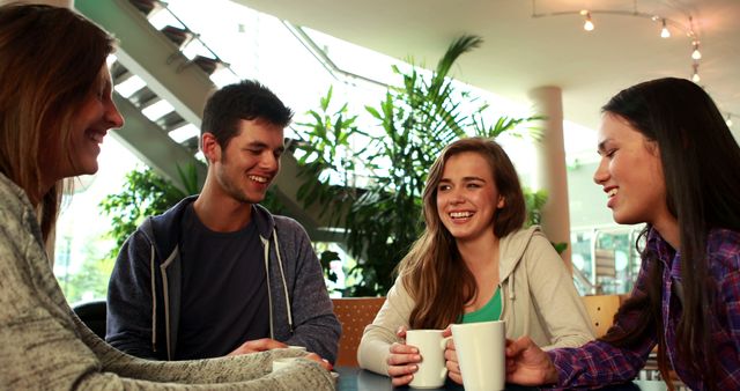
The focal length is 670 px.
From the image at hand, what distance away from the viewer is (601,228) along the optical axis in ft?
38.8

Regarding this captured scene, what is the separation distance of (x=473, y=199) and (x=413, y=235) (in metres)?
2.84

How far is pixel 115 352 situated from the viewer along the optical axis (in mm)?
977

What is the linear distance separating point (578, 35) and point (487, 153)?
5.00 meters

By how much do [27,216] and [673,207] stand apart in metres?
0.97

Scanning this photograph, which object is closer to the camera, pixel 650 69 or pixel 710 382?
pixel 710 382

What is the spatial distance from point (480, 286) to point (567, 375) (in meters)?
0.68

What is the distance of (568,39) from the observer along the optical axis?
6613mm

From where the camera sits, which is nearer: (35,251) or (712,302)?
(35,251)

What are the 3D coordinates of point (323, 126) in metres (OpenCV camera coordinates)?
(-0.35, -0.51, 4.96)

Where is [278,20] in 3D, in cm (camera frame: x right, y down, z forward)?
(-87, -166, 631)

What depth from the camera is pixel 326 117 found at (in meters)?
4.99

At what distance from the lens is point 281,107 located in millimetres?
2035

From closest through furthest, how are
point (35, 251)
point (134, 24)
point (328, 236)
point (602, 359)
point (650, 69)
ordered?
point (35, 251) → point (602, 359) → point (134, 24) → point (328, 236) → point (650, 69)

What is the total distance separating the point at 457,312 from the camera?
1.79 metres

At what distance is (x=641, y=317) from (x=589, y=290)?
9133 millimetres

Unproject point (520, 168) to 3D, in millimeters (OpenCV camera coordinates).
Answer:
(2536, -457, 11180)

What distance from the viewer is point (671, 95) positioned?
1131mm

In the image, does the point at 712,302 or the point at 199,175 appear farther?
the point at 199,175

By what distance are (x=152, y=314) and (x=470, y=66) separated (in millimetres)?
6188

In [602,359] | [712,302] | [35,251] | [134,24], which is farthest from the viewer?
[134,24]

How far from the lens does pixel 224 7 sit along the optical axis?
5809mm

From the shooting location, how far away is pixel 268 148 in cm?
199
